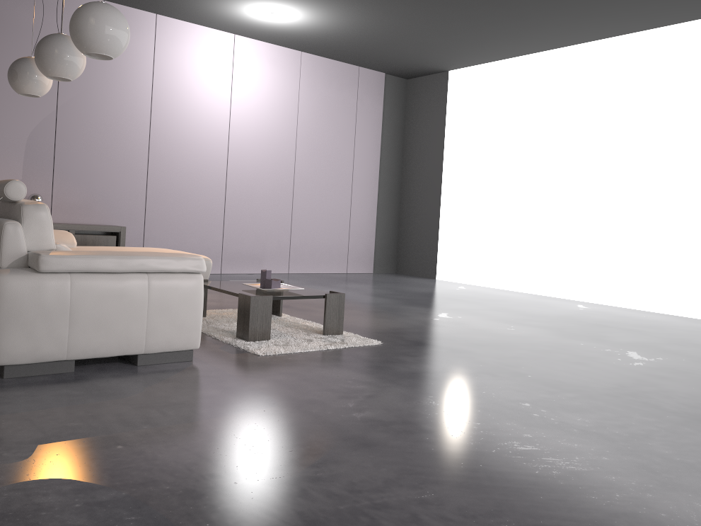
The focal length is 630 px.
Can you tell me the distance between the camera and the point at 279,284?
4120mm

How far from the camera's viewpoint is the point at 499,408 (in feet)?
8.81

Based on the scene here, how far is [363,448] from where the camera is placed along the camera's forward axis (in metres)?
2.13

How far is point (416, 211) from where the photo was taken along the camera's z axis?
30.8 feet

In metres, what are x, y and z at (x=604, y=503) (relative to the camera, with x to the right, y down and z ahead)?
(0.72, 0.68, 1.81)

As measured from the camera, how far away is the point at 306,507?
1.67m

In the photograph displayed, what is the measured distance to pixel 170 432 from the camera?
2.17 meters

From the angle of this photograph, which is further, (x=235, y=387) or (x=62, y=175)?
(x=62, y=175)

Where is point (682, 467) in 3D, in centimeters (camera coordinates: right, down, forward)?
(111, 68, 213)

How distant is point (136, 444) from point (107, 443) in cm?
9

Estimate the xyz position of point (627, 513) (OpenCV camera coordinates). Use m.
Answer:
(0.76, 0.68, 1.75)

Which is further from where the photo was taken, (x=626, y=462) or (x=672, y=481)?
(x=626, y=462)

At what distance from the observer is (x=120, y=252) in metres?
2.97

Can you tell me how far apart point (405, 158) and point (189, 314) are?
271 inches

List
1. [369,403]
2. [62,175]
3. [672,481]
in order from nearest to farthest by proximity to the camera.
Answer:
1. [672,481]
2. [369,403]
3. [62,175]

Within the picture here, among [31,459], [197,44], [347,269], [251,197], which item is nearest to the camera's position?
[31,459]

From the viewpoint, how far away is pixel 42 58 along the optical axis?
12.7 ft

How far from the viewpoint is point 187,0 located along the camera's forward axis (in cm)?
654

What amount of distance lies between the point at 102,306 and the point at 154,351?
0.35 m

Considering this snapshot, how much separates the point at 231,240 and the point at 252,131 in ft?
4.66

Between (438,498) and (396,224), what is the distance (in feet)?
26.2

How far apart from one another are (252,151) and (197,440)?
6.26 meters

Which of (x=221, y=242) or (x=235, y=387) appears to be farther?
(x=221, y=242)
